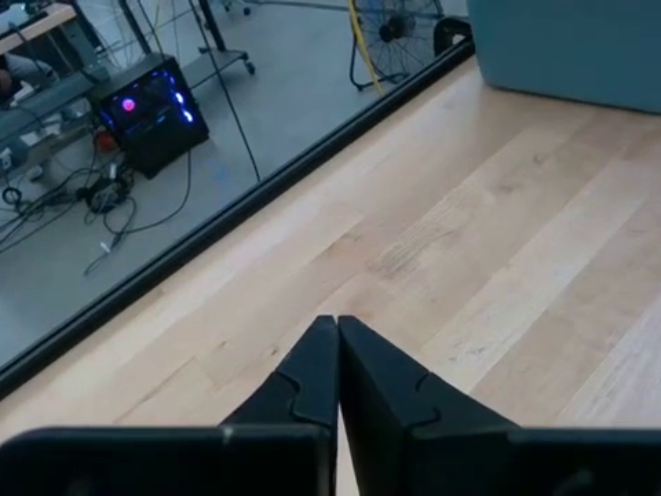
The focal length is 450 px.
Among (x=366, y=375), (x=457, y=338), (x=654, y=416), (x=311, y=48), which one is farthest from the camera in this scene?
(x=311, y=48)

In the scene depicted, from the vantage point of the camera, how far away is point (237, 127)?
269.8 centimetres

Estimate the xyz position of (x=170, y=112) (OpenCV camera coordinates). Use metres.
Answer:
(-0.925, -0.781, 2.497)

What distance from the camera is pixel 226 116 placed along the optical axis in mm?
2851

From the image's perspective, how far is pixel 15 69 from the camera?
2.257 m

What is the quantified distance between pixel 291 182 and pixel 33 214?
2729 millimetres

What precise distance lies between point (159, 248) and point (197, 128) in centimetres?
96.0

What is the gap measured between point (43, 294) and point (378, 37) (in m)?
2.105

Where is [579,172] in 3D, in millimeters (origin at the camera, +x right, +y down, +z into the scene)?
(231, -70, 438)

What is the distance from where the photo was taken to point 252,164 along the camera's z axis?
234.0 cm

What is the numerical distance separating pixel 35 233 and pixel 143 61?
1.169 meters

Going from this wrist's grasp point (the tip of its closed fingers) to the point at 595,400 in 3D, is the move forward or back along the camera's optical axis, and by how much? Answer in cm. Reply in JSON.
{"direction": "forward", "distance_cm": 18.1}

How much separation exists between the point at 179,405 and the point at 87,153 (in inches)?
116.97

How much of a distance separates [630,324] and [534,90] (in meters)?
0.320

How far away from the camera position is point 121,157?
2653 millimetres

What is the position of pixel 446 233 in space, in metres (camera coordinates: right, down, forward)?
(0.106, -0.013, 0.422)

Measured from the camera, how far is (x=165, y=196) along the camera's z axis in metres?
2.340

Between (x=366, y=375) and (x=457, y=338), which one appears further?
(x=457, y=338)

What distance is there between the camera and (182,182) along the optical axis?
7.890 feet

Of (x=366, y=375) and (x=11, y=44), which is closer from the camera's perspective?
(x=366, y=375)

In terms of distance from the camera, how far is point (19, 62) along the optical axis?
2255 mm

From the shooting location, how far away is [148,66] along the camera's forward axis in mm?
2372

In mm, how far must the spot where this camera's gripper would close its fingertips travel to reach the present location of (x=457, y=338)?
256

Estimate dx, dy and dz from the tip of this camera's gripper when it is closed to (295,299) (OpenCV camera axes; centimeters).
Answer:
(-3.3, 2.7, 29.7)

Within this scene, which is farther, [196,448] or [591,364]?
[591,364]

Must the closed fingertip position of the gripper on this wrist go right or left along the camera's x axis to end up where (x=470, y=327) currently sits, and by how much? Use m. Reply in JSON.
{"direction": "right", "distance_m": 0.105}

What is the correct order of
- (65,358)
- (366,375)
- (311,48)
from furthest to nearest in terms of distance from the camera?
1. (311,48)
2. (65,358)
3. (366,375)
